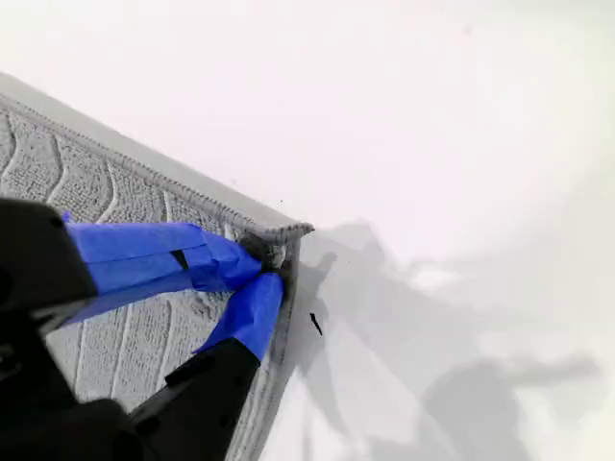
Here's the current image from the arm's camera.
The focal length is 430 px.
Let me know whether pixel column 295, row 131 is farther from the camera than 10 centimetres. Yes
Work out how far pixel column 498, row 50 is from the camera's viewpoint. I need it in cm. 11.6 centimetres
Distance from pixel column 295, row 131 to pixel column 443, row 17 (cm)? 5.5 centimetres
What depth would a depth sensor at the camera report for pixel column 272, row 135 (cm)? 14.9 centimetres
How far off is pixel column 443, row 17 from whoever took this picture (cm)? 11.8 centimetres
